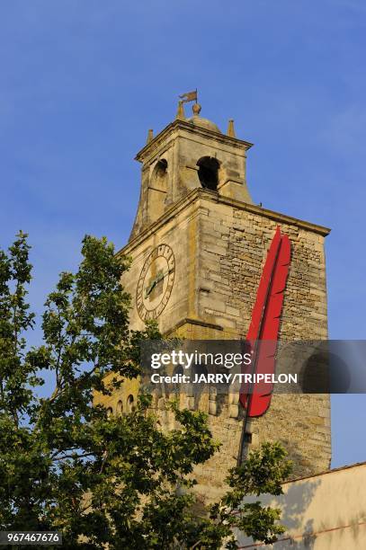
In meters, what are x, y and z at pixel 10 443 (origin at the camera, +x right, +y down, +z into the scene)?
(-2.69, 2.62, 17.09)

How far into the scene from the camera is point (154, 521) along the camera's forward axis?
1770cm

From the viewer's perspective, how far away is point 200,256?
90.8 ft

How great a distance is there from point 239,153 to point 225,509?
15.9m

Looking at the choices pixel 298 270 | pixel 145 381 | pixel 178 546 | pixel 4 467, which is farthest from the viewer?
pixel 298 270

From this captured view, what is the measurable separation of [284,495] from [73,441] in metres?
6.10

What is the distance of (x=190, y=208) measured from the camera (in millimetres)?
28672

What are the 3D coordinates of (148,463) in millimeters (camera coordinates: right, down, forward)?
(-610, 3361, 19609)

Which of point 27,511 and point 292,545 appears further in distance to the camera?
point 292,545

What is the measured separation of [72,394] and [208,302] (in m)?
9.21

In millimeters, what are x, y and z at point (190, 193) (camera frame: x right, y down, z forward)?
(187, -2116, 28578)

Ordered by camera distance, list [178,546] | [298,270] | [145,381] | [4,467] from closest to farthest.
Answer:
[4,467]
[178,546]
[145,381]
[298,270]

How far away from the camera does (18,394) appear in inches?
711

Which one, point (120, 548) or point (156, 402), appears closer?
point (120, 548)

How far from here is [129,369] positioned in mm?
19484

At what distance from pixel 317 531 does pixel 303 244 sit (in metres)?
10.7

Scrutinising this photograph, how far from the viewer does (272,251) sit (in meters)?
29.0

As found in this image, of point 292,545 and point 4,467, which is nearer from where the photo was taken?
point 4,467

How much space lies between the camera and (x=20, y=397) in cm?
1803

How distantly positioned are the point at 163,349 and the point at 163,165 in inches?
543

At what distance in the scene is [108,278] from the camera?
1959 cm

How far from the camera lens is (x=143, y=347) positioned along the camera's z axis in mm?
19469

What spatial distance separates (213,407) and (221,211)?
5570mm
